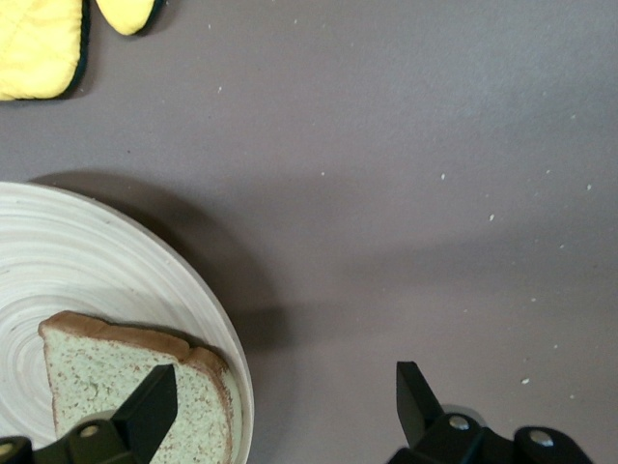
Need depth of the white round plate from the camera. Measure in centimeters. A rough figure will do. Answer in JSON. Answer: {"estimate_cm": 25}
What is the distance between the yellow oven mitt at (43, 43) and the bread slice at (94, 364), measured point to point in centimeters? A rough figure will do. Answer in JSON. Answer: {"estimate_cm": 21}
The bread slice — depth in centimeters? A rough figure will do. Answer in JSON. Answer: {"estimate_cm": 25}
